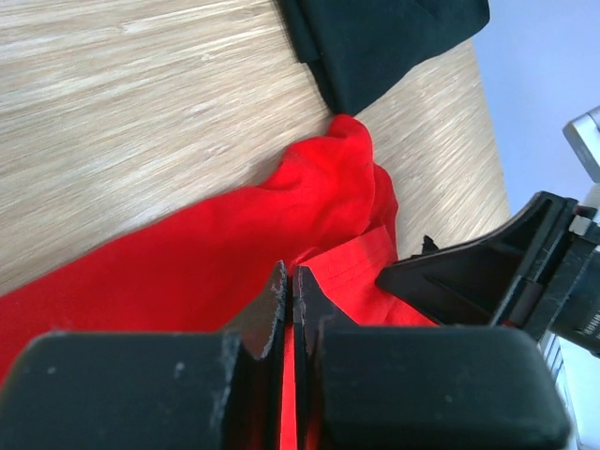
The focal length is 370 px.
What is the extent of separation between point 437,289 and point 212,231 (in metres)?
0.150

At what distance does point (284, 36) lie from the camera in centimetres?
22.8

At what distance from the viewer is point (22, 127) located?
0.143 m

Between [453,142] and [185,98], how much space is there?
0.280m

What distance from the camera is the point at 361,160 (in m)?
0.236

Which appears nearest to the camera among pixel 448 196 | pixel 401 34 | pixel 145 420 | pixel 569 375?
pixel 145 420

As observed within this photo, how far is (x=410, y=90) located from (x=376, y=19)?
0.086 metres

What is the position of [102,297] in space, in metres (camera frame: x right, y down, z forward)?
(-0.084, 0.030, 0.156)

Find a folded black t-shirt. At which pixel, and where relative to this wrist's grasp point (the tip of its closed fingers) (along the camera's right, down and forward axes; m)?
[383,38], offset (0.061, -0.149, 0.104)

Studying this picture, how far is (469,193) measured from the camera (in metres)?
0.390

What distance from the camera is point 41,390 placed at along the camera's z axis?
0.030 meters

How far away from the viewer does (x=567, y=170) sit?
43.5 cm

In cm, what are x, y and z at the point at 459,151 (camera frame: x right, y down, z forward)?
(16.4, -7.8, 37.8)

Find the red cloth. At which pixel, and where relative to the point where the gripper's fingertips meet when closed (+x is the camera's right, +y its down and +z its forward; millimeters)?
(187, 254), offset (-52, -5, 31)

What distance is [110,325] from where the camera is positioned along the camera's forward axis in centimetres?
15.6

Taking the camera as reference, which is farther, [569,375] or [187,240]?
[569,375]

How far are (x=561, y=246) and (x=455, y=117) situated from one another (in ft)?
0.694

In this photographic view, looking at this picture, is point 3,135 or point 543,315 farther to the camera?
point 543,315

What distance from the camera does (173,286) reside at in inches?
6.92
